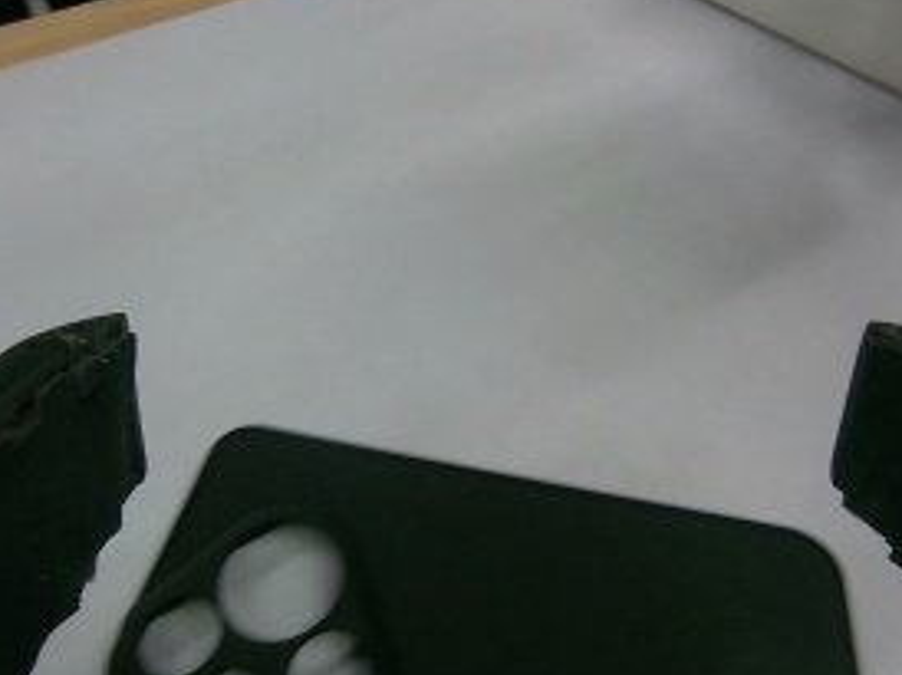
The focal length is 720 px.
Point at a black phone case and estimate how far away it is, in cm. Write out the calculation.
Position in the image: (544, 597)
Edges: (153, 571), (837, 571)
Size in the image = 837 - 153 = 684 px
Real size ≈ 16.2 cm
Distance = focal length · real size / size in the image = 720 · 16.2 / 684 = 17.1 cm
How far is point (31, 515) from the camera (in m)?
0.069
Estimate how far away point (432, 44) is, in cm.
35.7
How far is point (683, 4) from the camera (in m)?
0.381
